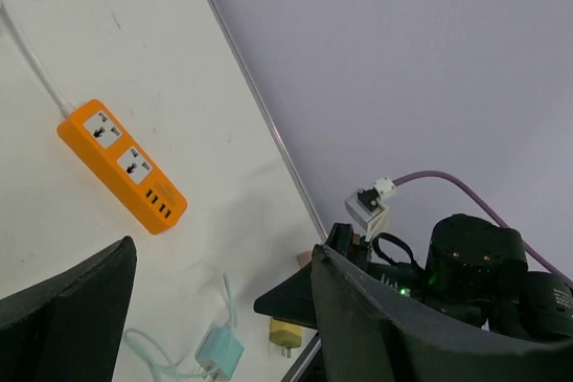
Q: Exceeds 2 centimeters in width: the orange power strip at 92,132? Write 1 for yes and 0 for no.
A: 1
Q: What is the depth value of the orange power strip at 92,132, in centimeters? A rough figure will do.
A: Approximately 42 centimeters.
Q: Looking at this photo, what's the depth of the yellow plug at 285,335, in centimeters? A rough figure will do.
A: Approximately 55 centimeters.
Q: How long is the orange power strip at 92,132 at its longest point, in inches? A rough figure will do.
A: Approximately 6 inches.
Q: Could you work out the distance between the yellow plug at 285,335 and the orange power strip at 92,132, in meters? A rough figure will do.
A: Approximately 0.35 meters.
